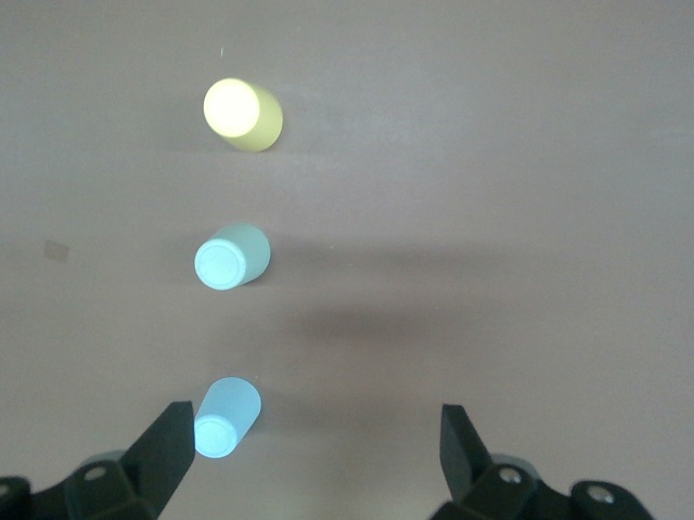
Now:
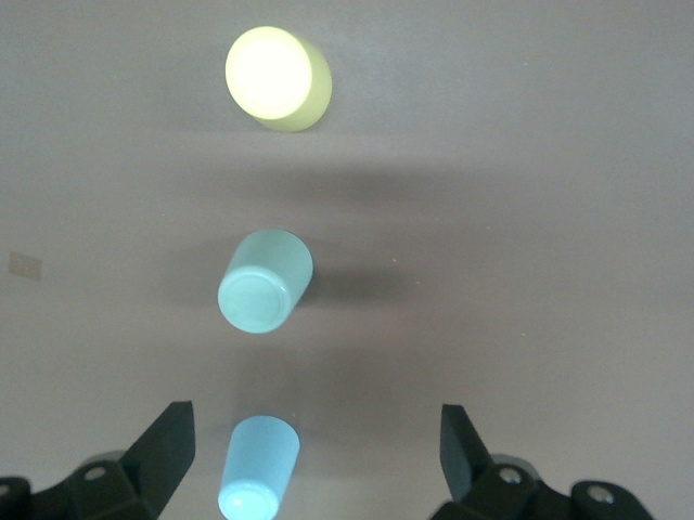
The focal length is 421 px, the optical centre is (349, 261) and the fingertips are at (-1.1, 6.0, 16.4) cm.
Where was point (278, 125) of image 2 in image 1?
[240, 144]
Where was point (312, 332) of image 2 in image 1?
[272, 304]
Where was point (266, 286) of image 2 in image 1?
[228, 253]
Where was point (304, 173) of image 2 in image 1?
[263, 181]
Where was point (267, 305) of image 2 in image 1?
[229, 267]
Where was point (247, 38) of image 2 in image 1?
[218, 85]
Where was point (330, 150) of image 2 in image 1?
[282, 164]
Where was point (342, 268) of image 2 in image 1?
[293, 253]
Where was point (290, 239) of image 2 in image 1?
[251, 229]
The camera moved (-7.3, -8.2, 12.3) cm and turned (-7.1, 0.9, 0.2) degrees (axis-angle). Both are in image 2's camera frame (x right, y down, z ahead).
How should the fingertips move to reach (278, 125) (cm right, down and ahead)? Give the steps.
Match in image 1: (240, 144)
Lens distortion: small
With the camera's turn undone = (240, 144) rotated by (7.1, -0.9, -0.2) degrees = (227, 85)
Shift in x = 227 - 278 = -51 px
Pixels from centre = 227 - 349 = -122 px
Depth = (focal length * move right - pixels from centre * move ahead) / shift = (421 * (-7.3) - (-122) * 12.3) / (-51) = (-3073.3 - (-1500.6)) / (-51) = -1572.7 / (-51) = 30.8 cm
Right of the camera ~ -5.3 cm
Down from the camera ~ -10.1 cm
From the fingertips = (right, down, depth) - fingertips = (-5.3, -10.1, 30.8) - (-1.1, 6.0, 16.4) = (-4.2, -16.1, 14.4) cm
Is that point where the fingertips would close? no
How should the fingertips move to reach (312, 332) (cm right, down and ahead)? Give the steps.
Match in image 1: (272, 304)
Lens distortion: small
With the camera's turn undone = (272, 304) rotated by (7.1, -0.9, -0.2) degrees = (266, 252)
Shift in y = 252 - 332 = -80 px
Pixels from centre = 252 - 261 = -9 px
Depth = (focal length * move down - pixels from centre * move ahead) / shift = (421 * (-8.2) - (-9) * 12.3) / (-80) = (-3452.2 - (-110.7)) / (-80) = -3341.5 / (-80) = 41.8 cm
Right of the camera = (x - centre x) * depth / focal length = (312 - 349) * 41.8 / 421 = -3.7 cm
Down from the camera = (y - centre y) * depth / focal length = (332 - 261) * 41.8 / 421 = 7.0 cm
From the fingertips = (right, down, depth) - fingertips = (-3.7, 7.0, 41.8) - (-1.1, 6.0, 16.4) = (-2.6, 1.0, 25.4) cm
Is that point where the fingertips would close? no
